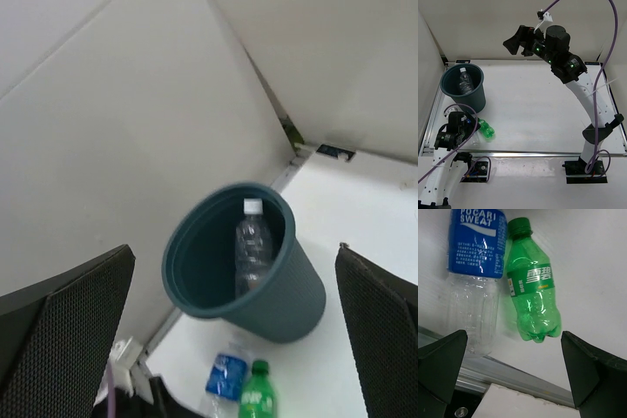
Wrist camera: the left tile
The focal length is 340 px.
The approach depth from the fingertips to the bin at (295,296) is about 0.153 metres.
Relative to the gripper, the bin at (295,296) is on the right.
